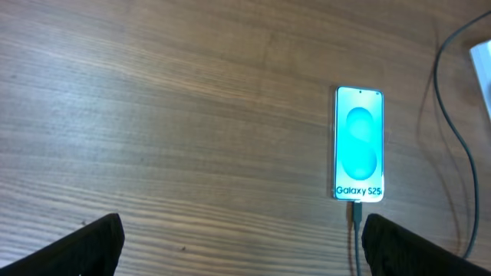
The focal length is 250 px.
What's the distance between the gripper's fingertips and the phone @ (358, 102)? 28.6 cm
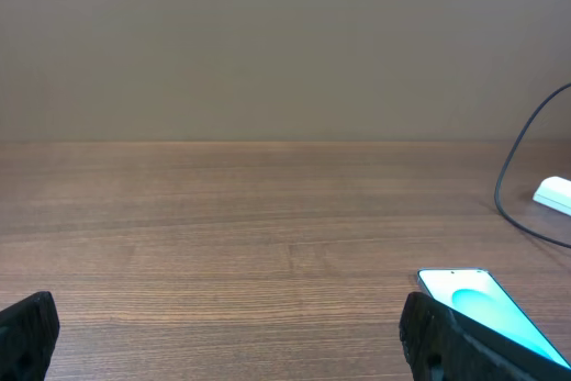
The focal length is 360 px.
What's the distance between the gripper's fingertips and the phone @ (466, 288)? 32.1 cm
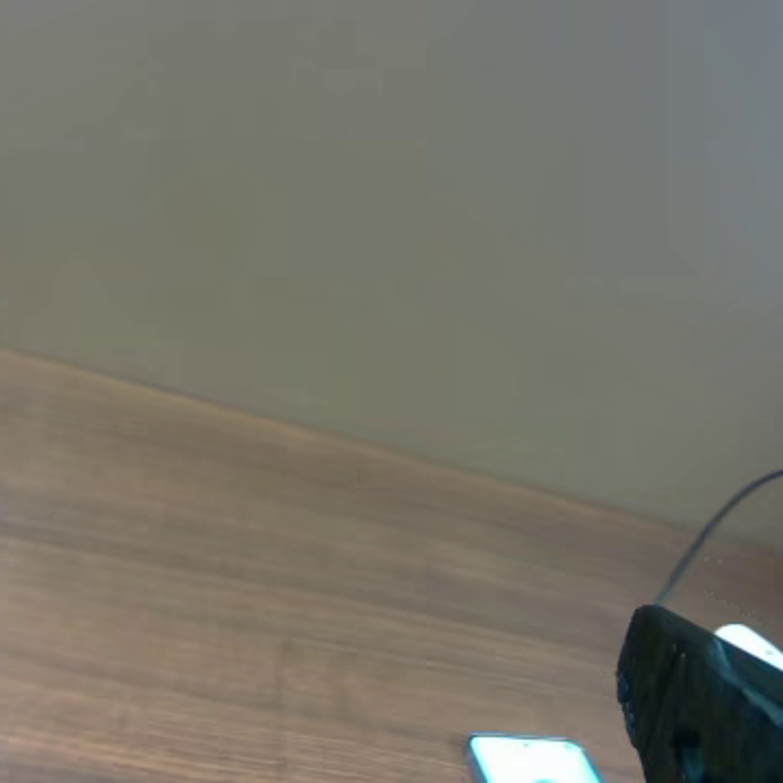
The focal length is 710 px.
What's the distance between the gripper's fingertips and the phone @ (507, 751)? 32.7 cm
